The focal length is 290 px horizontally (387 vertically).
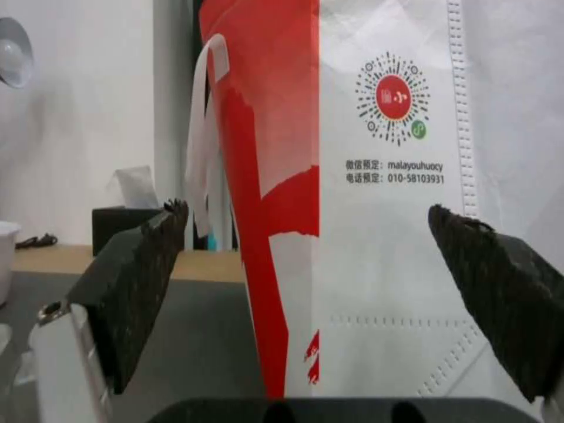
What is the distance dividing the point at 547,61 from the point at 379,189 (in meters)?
0.119

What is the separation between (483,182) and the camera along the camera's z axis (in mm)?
174

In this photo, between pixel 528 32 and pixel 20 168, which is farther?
pixel 20 168

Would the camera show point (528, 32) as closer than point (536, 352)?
No

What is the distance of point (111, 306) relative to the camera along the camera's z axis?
73 mm

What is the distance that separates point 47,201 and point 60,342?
3.547 feet

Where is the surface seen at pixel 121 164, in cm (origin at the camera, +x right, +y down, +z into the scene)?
(-49.6, -10.4, 86.6)

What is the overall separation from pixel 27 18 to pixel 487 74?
119.6 cm

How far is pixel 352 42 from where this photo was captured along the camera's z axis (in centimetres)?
18.3

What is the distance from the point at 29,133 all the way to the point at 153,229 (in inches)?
43.54

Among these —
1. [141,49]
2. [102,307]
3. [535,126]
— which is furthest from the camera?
[141,49]

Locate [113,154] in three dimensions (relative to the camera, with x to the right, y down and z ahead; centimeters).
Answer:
(-52.4, -12.7, 86.7)

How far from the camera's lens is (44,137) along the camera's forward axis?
88.2cm

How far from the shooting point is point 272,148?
0.198 meters

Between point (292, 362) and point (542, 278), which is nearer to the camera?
point (542, 278)

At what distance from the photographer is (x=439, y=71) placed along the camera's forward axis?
7.18 inches

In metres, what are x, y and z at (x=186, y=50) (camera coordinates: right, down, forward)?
(-0.358, -0.435, 1.038)

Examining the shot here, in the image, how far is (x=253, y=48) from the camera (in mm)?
211

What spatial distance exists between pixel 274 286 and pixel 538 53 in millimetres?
199

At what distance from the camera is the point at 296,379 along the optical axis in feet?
0.608

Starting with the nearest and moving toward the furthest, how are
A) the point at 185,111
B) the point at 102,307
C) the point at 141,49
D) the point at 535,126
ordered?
the point at 102,307, the point at 535,126, the point at 141,49, the point at 185,111

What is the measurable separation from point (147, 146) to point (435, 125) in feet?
2.806

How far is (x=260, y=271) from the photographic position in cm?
20.7
